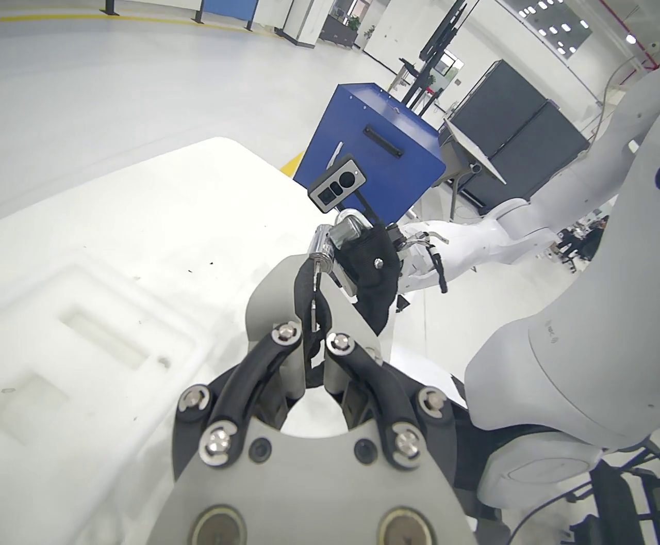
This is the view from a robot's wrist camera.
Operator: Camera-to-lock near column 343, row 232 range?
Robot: about 16.1 cm
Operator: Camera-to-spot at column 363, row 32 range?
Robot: about 536.1 cm
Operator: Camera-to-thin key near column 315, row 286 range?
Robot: about 12.5 cm
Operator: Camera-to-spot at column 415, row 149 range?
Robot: about 71.9 cm
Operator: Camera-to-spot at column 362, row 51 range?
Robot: about 556.2 cm
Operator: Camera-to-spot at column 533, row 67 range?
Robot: about 420.7 cm
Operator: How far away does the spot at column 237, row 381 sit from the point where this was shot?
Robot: about 7.6 cm
